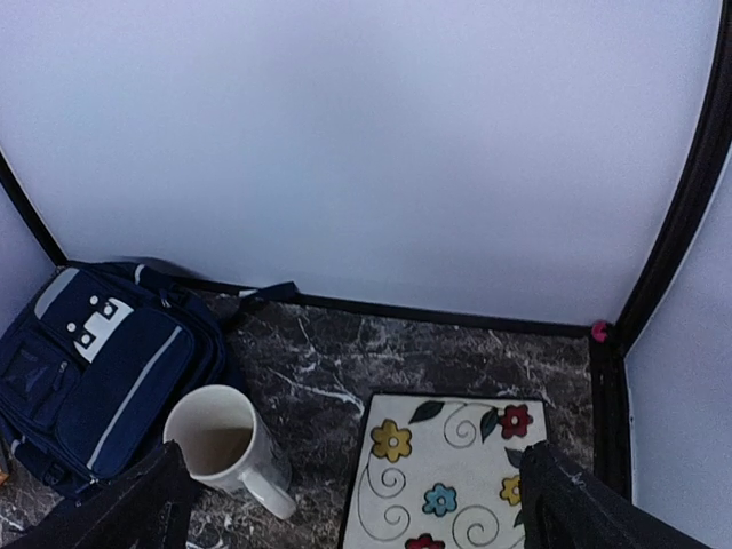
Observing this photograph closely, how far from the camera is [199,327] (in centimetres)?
50.7

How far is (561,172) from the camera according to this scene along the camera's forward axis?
0.36 meters

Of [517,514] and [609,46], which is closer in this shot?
[609,46]

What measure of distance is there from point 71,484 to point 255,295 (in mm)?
398

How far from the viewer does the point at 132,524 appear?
6.5 centimetres

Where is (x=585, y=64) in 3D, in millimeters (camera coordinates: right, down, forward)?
(207, -190, 276)

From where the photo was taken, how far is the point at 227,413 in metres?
0.35

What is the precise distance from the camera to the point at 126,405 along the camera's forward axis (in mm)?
415

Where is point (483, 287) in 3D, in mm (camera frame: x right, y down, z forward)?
(171, 16, 505)

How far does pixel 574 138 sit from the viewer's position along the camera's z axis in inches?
13.04

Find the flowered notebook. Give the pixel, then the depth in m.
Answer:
[458,469], 0.371 m

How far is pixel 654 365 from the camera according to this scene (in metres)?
0.38

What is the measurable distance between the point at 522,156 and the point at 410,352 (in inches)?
10.97

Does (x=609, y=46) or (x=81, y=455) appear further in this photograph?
(x=81, y=455)

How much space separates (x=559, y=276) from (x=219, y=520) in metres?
0.51

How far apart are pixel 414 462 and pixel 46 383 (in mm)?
524

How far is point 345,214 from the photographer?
482 mm

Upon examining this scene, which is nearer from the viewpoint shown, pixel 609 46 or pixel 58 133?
pixel 609 46
